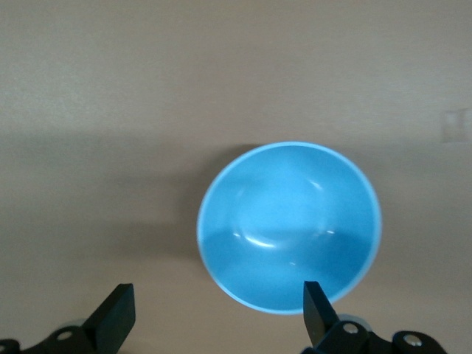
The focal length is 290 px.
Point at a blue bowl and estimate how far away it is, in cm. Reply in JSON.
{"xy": [289, 217], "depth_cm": 26.4}
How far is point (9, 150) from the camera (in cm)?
25.2
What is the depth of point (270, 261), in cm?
26.2
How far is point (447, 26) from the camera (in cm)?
23.8
